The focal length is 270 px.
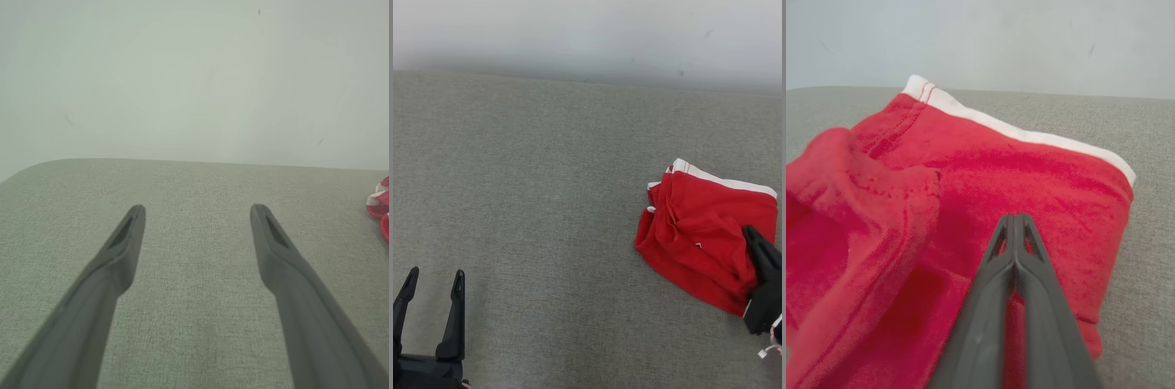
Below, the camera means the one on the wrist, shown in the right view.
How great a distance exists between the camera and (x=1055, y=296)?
0.065m

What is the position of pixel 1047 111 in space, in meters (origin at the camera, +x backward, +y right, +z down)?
(-0.266, 0.068, -0.084)

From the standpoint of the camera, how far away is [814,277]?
13.8 centimetres

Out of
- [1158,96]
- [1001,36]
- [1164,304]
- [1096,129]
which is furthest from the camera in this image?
[1001,36]

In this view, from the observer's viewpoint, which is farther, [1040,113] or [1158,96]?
[1158,96]

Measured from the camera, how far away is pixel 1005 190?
0.133m

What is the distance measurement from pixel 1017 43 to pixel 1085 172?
384 mm

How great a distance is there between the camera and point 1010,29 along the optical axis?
0.425 meters

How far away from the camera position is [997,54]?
46.0 centimetres

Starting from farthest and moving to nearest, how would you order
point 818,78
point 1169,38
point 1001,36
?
point 818,78 > point 1001,36 > point 1169,38

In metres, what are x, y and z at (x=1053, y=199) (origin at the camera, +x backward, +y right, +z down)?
(-0.126, 0.036, 0.002)

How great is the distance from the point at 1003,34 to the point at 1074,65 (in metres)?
0.125

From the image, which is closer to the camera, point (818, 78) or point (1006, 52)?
point (1006, 52)

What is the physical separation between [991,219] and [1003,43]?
1.343 ft

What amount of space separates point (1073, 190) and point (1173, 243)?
0.063 m

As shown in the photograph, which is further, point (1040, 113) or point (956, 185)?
point (1040, 113)

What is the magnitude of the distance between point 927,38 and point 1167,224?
51.2 centimetres

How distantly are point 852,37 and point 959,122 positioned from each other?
557mm

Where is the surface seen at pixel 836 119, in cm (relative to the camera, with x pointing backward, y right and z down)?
(-37.0, -17.8, -9.4)

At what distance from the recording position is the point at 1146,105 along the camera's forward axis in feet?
0.775

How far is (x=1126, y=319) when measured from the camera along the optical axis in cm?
10.6

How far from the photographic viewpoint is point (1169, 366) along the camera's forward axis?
89mm

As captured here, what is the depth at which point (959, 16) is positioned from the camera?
45.2 cm
